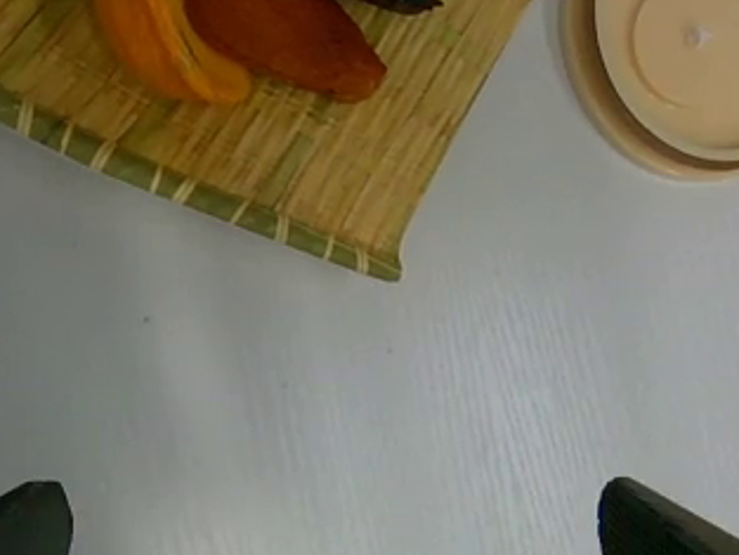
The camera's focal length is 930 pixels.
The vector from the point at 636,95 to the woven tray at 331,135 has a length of twelve centimetres.
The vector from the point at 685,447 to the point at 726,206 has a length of ten centimetres.
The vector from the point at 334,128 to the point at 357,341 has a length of seven centimetres.
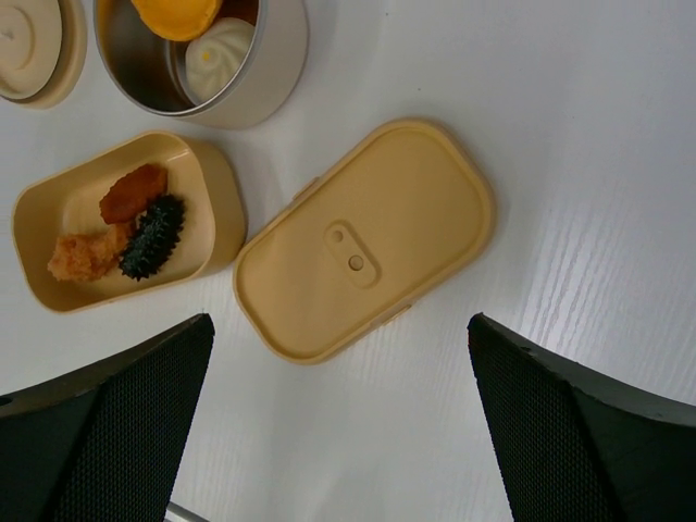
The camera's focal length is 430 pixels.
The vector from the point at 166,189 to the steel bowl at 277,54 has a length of fourteen centimetres.
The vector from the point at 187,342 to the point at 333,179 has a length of seventeen centimetres.
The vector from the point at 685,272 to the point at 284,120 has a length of twenty-five centimetres.
